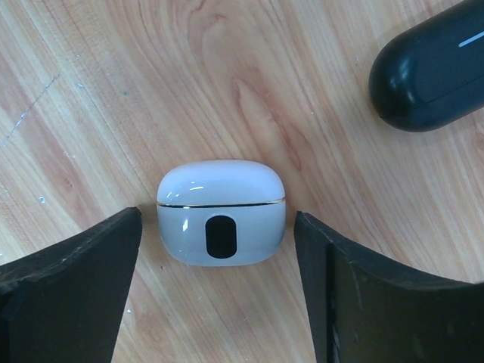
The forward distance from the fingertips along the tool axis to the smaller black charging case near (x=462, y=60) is 2.4 centimetres.
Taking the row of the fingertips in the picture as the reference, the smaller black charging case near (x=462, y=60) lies above it.
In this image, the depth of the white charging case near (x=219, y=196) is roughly 12.5 centimetres.
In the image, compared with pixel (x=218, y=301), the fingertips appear higher.
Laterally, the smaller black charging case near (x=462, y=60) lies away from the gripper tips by 8.8 centimetres to the right.
